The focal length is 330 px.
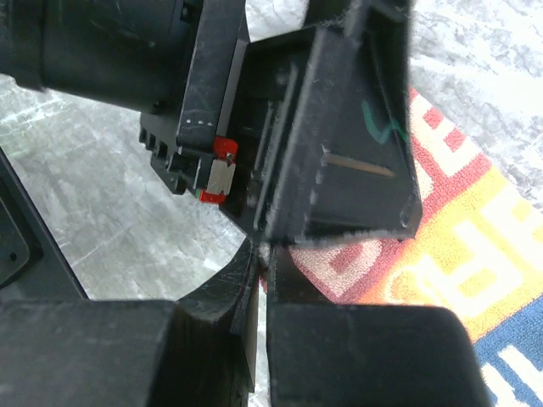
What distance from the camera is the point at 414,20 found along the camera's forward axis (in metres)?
0.195

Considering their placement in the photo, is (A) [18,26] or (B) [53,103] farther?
(B) [53,103]

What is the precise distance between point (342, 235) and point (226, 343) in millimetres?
62

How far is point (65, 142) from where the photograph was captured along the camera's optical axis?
0.247 metres

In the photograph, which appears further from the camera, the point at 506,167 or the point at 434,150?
the point at 506,167

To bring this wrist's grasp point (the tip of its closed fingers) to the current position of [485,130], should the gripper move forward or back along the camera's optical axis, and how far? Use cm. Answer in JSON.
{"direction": "forward", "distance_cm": 3.7}

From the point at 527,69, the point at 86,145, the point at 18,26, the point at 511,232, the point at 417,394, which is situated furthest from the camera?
the point at 86,145

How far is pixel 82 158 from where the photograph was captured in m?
0.244

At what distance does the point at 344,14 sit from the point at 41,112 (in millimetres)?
263

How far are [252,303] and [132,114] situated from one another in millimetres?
205

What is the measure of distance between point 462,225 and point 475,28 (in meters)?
0.115

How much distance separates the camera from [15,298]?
252 mm

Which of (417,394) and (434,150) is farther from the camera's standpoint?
(434,150)

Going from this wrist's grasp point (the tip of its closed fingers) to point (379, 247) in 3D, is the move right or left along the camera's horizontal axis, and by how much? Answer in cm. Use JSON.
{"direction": "right", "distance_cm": 5.5}

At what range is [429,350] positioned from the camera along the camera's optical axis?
31 mm

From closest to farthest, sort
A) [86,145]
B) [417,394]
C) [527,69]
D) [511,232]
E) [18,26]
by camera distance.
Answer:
[417,394] → [18,26] → [511,232] → [527,69] → [86,145]

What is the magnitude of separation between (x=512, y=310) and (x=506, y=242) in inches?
1.37

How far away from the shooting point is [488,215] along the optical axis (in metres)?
0.162

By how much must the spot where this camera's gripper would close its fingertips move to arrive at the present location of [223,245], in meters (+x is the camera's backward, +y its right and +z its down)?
(-0.069, -0.030, 0.010)

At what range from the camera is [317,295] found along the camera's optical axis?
0.082 m

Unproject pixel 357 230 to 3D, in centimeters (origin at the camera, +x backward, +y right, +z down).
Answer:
(-11.3, 2.7, 1.0)

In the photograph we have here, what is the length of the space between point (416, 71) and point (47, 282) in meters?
0.293

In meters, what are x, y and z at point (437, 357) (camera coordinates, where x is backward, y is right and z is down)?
(-0.030, 0.015, 0.014)

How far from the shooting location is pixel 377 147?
11.0 centimetres

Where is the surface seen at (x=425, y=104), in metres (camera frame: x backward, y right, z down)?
(-0.163, 0.073, -0.048)

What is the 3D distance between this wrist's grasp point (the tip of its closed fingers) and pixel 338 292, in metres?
0.043

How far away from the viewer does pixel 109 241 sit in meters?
0.237
